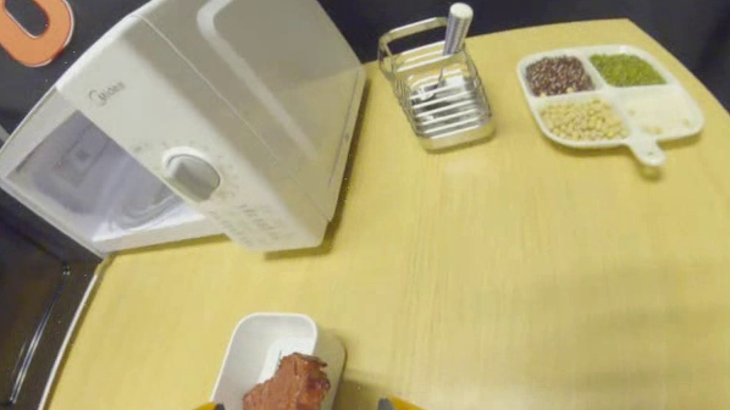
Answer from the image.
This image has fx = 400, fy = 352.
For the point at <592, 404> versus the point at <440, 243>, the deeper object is the point at <440, 243>.
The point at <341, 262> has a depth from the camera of 320 mm.
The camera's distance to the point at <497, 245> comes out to 271 mm.
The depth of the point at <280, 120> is 293 mm.
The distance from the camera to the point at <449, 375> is 220 mm.
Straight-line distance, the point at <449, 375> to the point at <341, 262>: 141 mm.
